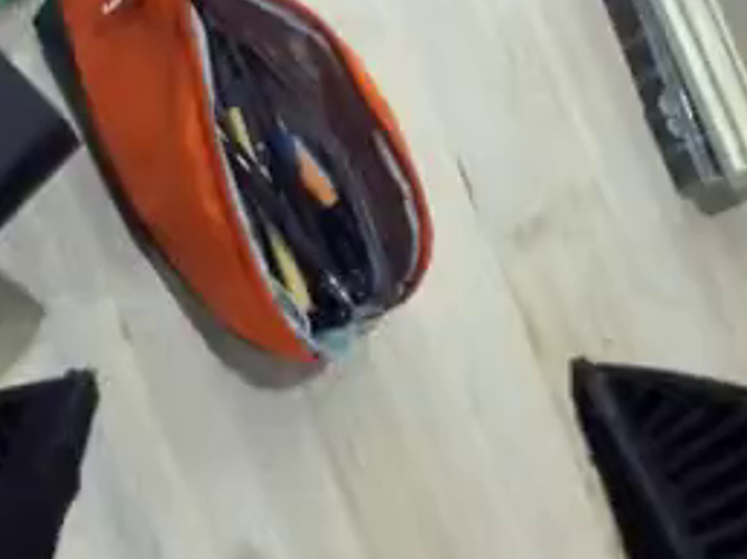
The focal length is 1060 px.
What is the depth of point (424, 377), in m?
0.568
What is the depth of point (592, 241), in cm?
62.3
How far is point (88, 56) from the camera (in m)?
0.502
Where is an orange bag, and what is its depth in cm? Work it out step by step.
Location: (238, 123)
Edges: (128, 208), (343, 46)
Size in pixels = √((343 − 128)² + (208 − 46)²) = 269 px
Actual size ≈ 12.9 cm
Depth = focal length × actual size ÷ size in pixels = 1060 × 12.9 ÷ 269 = 50.8 cm
